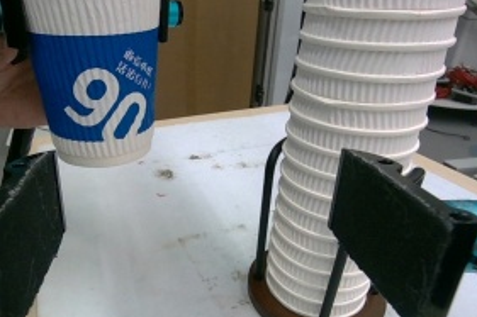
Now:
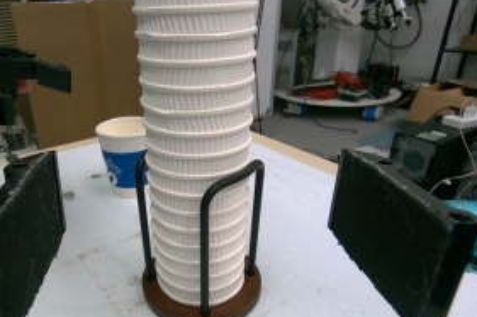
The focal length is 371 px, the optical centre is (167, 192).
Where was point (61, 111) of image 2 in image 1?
hidden
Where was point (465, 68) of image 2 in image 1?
out of view
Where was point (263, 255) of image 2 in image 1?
hidden
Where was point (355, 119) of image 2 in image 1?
[469, 124]
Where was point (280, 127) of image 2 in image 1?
hidden
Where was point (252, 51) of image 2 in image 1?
[452, 37]
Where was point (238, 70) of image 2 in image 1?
[433, 59]
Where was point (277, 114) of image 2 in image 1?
hidden
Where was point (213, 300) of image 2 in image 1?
[332, 316]
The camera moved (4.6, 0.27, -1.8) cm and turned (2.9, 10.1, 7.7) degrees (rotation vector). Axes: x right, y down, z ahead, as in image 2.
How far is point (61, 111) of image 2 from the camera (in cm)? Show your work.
Same point in image 1: hidden, so can't triangulate
Estimated depth ≈ 198.0 cm
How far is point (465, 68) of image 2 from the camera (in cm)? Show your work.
Same point in image 1: out of view, so can't triangulate
Estimated depth ≈ 280.0 cm
